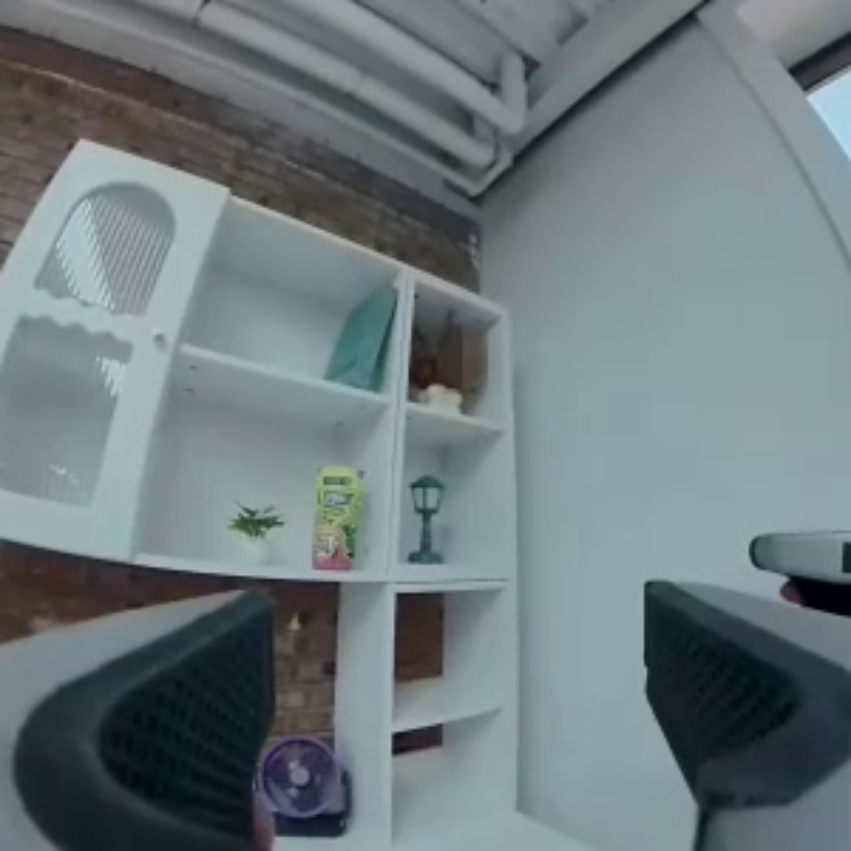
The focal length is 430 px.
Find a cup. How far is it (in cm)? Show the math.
Location: (338, 520)
Edges: (336, 572), (342, 467)
Apparent span = sqrt((342 - 336)**2 + (572 - 467)**2) = 105 px
True span ~ 17.7 cm
Depth = focal length * true span / apparent span = 430 * 17.7 / 105 = 72.5 cm
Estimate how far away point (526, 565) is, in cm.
107.2
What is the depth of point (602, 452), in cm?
98.7
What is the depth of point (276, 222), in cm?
77.5
